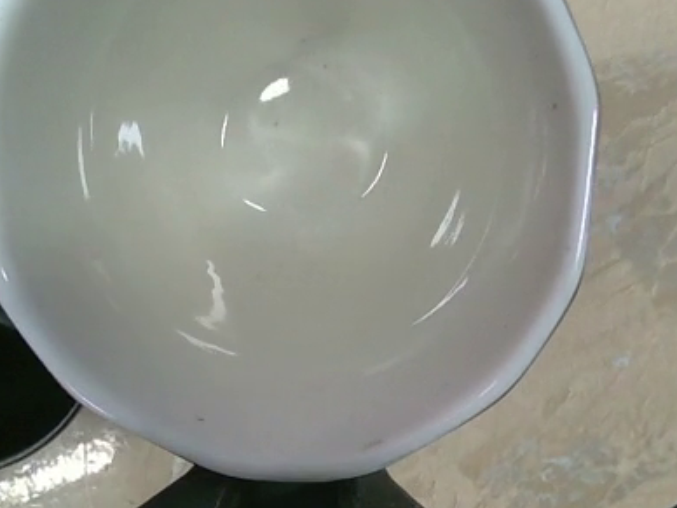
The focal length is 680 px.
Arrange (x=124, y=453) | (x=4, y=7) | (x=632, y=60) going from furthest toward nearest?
(x=632, y=60)
(x=124, y=453)
(x=4, y=7)

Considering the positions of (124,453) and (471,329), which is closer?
(471,329)

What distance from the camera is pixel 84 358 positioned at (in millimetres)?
95

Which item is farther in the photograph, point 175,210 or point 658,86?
point 658,86

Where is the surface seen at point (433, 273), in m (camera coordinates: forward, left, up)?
(0.106, -0.015, -0.003)

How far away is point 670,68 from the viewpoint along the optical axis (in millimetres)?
255

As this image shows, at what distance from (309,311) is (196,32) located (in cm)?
4.5

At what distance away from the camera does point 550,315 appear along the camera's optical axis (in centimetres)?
9.2

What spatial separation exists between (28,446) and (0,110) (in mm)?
83

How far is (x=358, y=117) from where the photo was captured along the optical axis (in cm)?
10.9

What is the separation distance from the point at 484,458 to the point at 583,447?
0.04m

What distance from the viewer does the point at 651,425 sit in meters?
0.27

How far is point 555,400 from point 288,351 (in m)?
0.18

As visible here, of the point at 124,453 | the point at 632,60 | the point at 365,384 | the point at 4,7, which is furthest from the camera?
the point at 632,60

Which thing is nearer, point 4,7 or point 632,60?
point 4,7

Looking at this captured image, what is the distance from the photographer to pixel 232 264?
0.11m

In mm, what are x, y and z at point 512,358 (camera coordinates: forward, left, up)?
(93, -24, -15)

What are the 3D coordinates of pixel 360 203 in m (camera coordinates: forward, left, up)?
(0.111, -0.004, 0.008)

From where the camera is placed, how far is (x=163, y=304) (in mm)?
106

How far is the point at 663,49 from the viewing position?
254mm

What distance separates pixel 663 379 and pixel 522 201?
20.6cm

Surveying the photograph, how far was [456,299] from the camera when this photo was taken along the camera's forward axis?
0.10 m

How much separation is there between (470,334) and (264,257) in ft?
0.12
